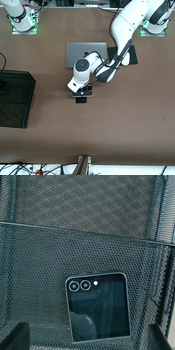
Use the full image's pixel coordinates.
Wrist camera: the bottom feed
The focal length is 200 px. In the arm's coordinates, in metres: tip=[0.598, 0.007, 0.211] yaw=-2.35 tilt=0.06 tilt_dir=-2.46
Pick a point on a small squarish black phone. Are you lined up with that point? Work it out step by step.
Small squarish black phone: pixel (98, 307)
Going straight down, the gripper lands at: (90, 299)
Gap right in the image ≈ 0.010 m
Gap up in the image ≈ -0.010 m
Image right, in the arm's axes = (cos(yaw), sin(yaw)) = (cos(-2.35), sin(-2.35)) = (-0.703, -0.711)
Image up, in the arm's axes = (-sin(yaw), cos(yaw)) = (0.711, -0.703)
Move = gap right × image right + gap up × image up = 0.010 × (-0.703, -0.711) + (-0.010) × (0.711, -0.703) = (-0.014, 0.000) m
Goal = tip + move = (0.598, 0.007) + (-0.014, 0.000) = (0.584, 0.007) m
Distance to move = √((-0.014)² + 0.000²) = 0.014 m
Lined up (within 0.02 m)? 0.014 < 0.02, so yes
